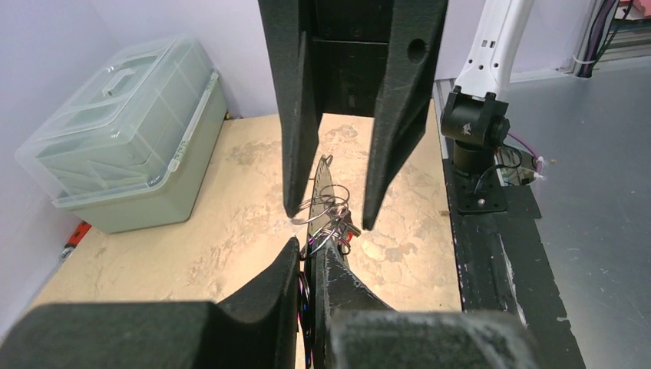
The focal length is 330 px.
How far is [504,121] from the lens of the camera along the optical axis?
453mm

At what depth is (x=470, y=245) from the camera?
468mm

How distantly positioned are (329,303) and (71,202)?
64.9cm

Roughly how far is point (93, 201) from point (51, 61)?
335 millimetres

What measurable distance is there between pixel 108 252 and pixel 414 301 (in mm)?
557

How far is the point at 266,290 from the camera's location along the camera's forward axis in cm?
8.6

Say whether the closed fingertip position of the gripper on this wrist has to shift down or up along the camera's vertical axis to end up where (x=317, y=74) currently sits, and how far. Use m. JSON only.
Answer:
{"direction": "up", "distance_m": 0.082}

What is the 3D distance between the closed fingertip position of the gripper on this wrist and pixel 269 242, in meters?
0.418

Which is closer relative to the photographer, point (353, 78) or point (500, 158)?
point (353, 78)

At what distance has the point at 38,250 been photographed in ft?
2.024

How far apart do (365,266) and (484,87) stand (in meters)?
0.295

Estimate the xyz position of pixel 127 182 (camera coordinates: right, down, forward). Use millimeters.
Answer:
(-332, -8, 535)

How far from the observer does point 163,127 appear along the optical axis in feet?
1.906

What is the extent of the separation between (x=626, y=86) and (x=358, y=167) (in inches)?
20.98

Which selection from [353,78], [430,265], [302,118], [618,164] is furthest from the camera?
[618,164]

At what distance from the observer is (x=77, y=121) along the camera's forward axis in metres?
0.546

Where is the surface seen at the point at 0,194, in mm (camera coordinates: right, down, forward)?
(-572, 13, 566)

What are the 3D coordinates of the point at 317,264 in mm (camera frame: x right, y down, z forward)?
(-5, 27, 114)

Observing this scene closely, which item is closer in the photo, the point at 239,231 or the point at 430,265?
the point at 430,265

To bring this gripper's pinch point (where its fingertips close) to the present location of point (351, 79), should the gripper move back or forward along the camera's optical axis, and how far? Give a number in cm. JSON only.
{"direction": "forward", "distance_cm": 3.1}

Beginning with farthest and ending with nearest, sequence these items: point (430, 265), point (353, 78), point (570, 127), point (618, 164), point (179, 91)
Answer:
point (179, 91) → point (570, 127) → point (618, 164) → point (430, 265) → point (353, 78)

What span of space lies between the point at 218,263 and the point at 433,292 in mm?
339

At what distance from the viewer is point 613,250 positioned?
0.415 metres

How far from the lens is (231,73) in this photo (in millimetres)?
829

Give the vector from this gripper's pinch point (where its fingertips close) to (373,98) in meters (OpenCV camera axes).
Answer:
(0.032, -0.074, 0.038)

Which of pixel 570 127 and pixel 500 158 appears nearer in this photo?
pixel 500 158

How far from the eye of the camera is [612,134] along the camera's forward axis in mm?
545
